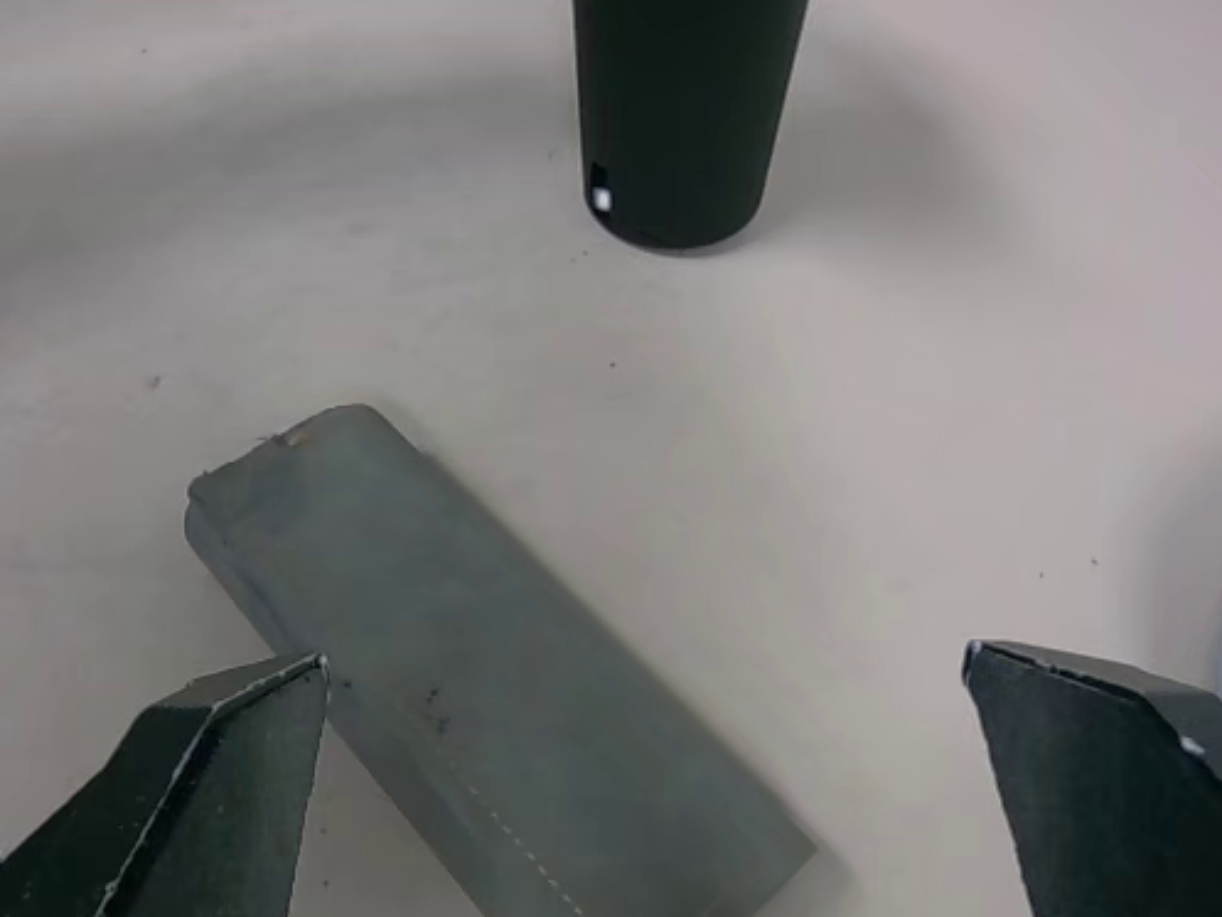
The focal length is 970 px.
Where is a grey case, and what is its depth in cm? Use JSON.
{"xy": [593, 819], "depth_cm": 18.3}
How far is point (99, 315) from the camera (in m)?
0.27
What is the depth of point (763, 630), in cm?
22.4
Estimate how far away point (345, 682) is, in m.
0.20
